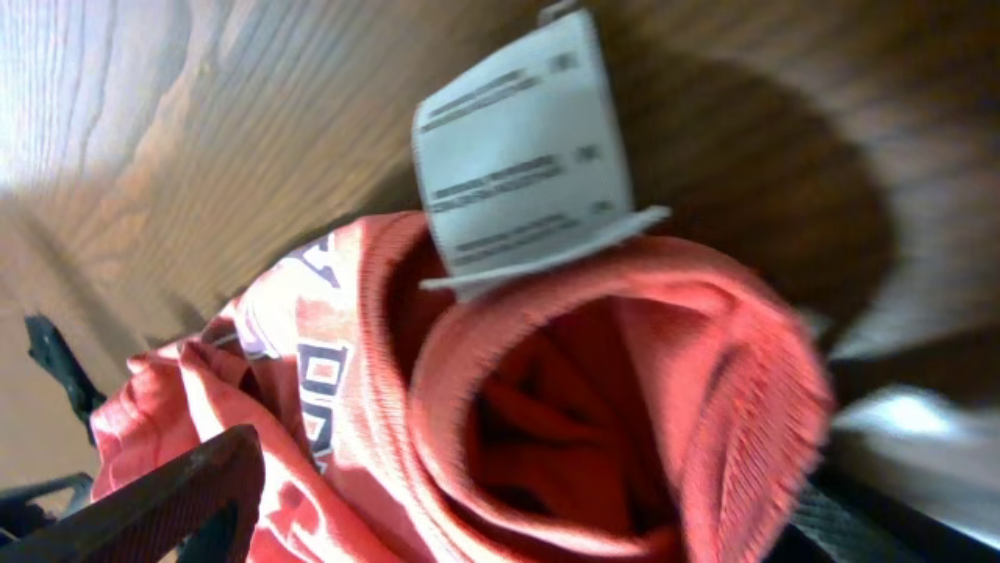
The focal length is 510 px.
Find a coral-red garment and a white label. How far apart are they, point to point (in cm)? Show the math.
Coral-red garment: pixel (574, 419), depth ≈ 10.4 cm
White label: pixel (525, 194), depth ≈ 8.3 cm
Offset in the image plane ≈ 4.4 cm
Depth offset = 10.4 - 8.3 = 2.1 cm
Total distance = √(offset in the image plane² + depth offset²) = √(4.4² + 2.1²) = 4.9 cm
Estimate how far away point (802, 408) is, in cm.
7.1
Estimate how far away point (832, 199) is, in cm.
6.9
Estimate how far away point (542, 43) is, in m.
0.078
